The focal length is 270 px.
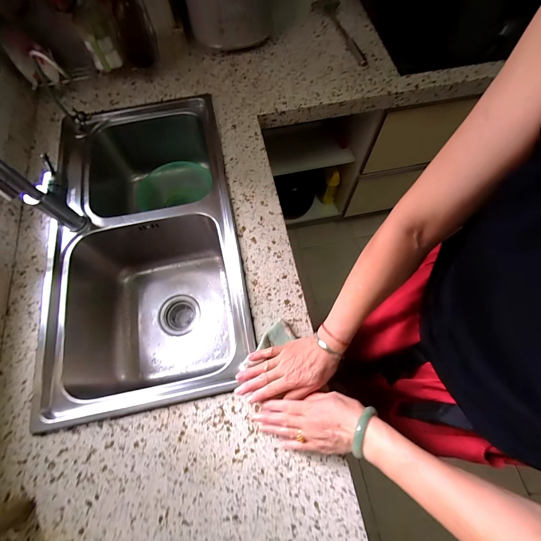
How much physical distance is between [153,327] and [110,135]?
1.783ft

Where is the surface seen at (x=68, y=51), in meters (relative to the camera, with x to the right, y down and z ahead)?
(-0.529, -0.572, 0.712)

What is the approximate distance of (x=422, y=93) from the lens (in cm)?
76.2

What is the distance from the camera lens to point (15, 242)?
0.581 meters

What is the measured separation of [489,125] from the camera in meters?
0.214

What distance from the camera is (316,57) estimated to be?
812 mm

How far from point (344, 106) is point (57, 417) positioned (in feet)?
3.108

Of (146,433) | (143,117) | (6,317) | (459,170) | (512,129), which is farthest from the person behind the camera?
(143,117)

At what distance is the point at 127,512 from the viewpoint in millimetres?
419

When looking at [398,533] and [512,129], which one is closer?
[512,129]

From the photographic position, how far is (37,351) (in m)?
0.507

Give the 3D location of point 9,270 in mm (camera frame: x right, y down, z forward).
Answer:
(-535, 0, 558)

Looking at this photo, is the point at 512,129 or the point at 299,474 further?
the point at 299,474

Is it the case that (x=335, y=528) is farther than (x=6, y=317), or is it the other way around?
(x=6, y=317)

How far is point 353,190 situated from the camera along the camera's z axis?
1182mm

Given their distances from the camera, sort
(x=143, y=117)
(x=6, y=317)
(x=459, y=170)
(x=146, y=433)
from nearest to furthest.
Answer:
(x=459, y=170) → (x=146, y=433) → (x=6, y=317) → (x=143, y=117)

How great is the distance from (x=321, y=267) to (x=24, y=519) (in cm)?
120.4

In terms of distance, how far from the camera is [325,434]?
389 millimetres

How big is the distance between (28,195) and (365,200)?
1.166 metres

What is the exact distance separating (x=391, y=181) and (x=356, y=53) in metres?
0.499

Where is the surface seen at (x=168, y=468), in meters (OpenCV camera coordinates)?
(-0.164, 0.319, 0.439)

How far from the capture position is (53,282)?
571mm

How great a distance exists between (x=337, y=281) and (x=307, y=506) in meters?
0.966
